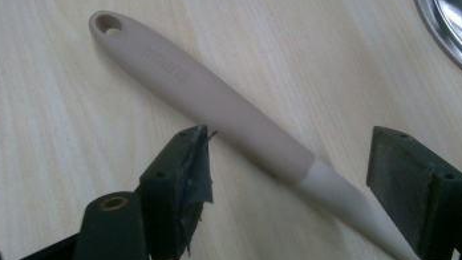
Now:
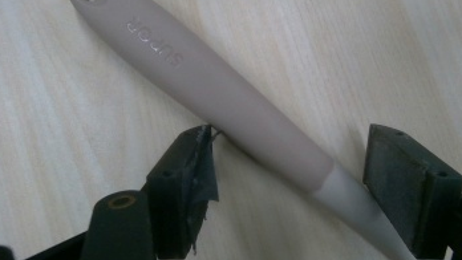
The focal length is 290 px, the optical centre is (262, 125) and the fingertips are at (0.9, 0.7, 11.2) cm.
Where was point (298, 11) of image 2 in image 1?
[278, 43]
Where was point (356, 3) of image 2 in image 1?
[325, 37]
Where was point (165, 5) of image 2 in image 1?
[171, 39]
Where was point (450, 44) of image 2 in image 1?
[402, 67]
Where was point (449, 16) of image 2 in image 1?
[398, 46]
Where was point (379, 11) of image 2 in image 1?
[343, 43]
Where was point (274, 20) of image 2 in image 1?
[259, 51]
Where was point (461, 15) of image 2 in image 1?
[407, 44]
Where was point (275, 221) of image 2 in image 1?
[267, 219]
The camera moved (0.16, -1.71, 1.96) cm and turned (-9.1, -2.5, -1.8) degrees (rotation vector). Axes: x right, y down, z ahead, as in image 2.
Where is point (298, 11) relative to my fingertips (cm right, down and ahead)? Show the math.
Same point in image 1: (278, 43)
Lens distortion: small
With the camera's turn undone = (278, 43) rotated by (9.1, 2.5, 1.8) degrees = (296, -9)
Parallax in y = -9 − 11 = -20 px
Pixels from centre = -9 − 125 = -134 px
Depth = (focal length × move down − pixels from centre × move ahead) / parallax = (290 × (-1.71) − (-134) × 1.96) / (-20) = (-495.9 − (-262.64)) / (-20) = -233.26 / (-20) = 11.7 cm
Right of the camera = (x − centre x) × depth / focal length = (298 − 262) × 11.7 / 290 = 1.5 cm
Down from the camera = (y − centre y) × depth / focal length = (11 − 125) × 11.7 / 290 = -4.6 cm
From the fingertips = (right, down, depth) − fingertips = (1.5, -4.6, 11.7) − (0.9, 0.7, 11.2) = (0.6, -5.3, 0.5) cm
If I closed now, would that point be between the fingertips? no
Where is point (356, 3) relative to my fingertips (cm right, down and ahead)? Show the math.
Same point in image 1: (325, 37)
Lens distortion: small
With the camera's turn undone = (325, 37) rotated by (9.1, 2.5, 1.8) degrees = (347, -15)
Parallax in y = -15 − 3 = -18 px
Pixels from centre = -15 − 125 = -140 px
Depth = (focal length × move down − pixels from centre × move ahead) / parallax = (290 × (-1.71) − (-140) × 1.96) / (-18) = (-495.9 − (-274.4)) / (-18) = -221.5 / (-18) = 12.3 cm
Right of the camera = (x − centre x) × depth / focal length = (356 − 262) × 12.3 / 290 = 4.0 cm
Down from the camera = (y − centre y) × depth / focal length = (3 − 125) × 12.3 / 290 = -5.2 cm
From the fingertips = (right, down, depth) − fingertips = (4.0, -5.2, 12.3) − (0.9, 0.7, 11.2) = (3.1, -5.9, 1.1) cm
If I closed now, would that point be between the fingertips? no
